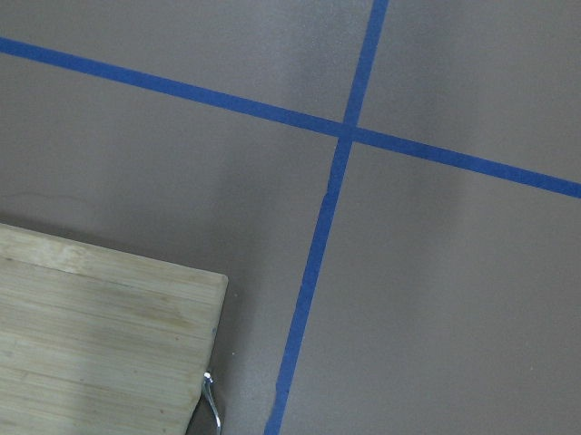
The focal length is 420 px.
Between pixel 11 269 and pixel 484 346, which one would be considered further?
pixel 484 346

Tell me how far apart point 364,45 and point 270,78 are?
0.07 metres

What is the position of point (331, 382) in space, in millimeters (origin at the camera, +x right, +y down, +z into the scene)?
(28, 116, 293)

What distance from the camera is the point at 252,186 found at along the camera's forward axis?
0.964 feet

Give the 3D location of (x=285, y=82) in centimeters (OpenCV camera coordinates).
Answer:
(-0.4, -9.4, 29.7)

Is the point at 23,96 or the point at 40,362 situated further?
the point at 23,96

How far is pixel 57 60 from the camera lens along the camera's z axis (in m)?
0.29

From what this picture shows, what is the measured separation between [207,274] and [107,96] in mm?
143

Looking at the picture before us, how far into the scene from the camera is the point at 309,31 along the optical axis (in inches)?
11.75

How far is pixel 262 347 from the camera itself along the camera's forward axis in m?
0.29

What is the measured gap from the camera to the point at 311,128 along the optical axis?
297 millimetres

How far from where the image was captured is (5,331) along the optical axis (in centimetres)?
26.8

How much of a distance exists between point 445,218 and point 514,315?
0.279 ft

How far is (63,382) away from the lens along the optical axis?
0.881 ft

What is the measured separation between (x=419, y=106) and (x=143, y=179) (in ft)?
0.66

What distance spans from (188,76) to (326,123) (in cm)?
10.2

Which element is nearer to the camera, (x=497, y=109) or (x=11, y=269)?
(x=11, y=269)

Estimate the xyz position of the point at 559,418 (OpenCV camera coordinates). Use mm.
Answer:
(191, 145, 298)

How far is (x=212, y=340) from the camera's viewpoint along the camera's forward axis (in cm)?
27.5

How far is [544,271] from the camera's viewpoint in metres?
0.30

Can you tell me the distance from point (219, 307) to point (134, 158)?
0.12 metres
